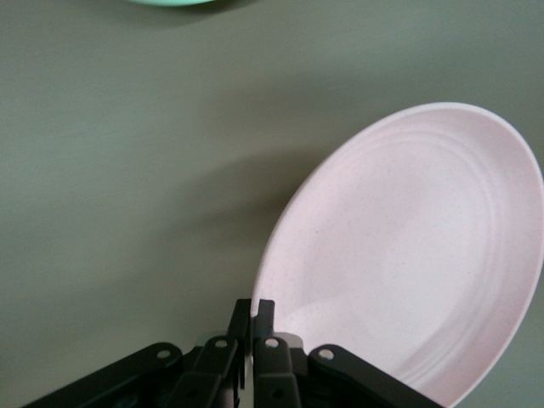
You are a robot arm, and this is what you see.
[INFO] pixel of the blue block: no blue block in view
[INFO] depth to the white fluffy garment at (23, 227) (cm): white fluffy garment not visible
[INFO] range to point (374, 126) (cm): 16
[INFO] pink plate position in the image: (408, 256)
